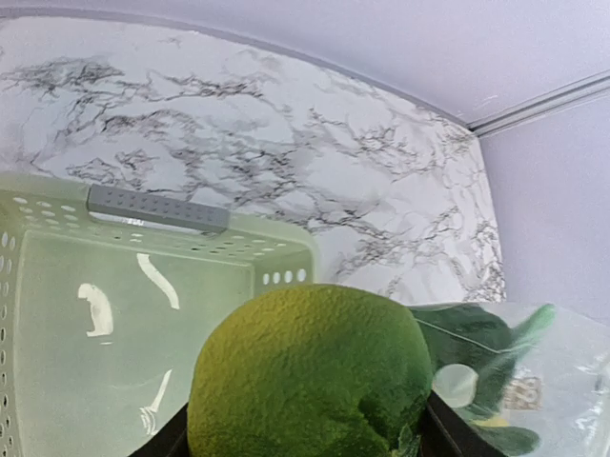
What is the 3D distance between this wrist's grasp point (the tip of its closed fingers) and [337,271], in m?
0.235

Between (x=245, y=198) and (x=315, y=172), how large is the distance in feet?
0.289

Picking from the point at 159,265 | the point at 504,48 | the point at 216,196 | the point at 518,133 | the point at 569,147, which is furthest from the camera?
the point at 518,133

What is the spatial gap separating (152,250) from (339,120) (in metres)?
0.259

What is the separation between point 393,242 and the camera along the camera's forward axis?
38.5cm

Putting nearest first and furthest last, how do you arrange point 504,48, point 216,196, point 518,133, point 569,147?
point 216,196 < point 504,48 < point 569,147 < point 518,133

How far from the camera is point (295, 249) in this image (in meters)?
0.215

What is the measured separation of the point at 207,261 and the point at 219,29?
0.255m

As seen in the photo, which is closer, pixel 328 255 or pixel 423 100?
pixel 328 255

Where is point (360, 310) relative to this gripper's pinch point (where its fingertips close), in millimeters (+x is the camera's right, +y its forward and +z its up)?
(11, -18, 35)

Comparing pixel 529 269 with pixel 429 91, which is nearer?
pixel 429 91

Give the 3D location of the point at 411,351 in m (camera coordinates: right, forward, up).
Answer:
(0.025, 0.075, -0.029)

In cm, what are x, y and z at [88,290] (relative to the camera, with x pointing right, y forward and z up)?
(-15.8, 18.9, -4.0)

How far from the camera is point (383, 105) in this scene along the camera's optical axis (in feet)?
1.414

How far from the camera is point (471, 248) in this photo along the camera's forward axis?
1.671 feet

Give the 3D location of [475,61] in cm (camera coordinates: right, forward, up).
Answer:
(25.6, 40.7, 27.1)

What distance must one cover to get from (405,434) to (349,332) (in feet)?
0.105

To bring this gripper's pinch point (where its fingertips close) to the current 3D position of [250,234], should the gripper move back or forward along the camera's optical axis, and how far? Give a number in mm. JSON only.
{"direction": "forward", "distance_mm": 95}

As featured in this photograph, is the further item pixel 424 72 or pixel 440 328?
pixel 424 72

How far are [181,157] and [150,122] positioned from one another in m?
0.042

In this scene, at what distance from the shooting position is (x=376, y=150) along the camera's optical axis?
39.8 cm

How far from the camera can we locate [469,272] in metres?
0.492

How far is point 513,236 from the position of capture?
0.602 meters

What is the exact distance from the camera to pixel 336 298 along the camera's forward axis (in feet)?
0.247

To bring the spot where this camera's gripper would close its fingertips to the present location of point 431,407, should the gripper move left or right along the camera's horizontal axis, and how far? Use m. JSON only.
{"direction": "right", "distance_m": 0.031}

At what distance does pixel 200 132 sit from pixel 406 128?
314 mm

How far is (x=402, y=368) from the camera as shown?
0.237ft
